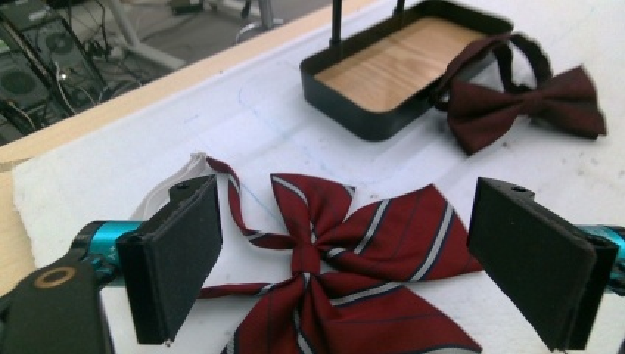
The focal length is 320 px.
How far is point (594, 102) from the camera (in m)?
0.248
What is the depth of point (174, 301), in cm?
7.1
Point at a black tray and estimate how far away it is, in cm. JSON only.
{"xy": [373, 121], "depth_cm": 23.5}
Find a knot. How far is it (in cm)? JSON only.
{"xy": [307, 257], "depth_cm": 17.5}
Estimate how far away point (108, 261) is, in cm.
7.1
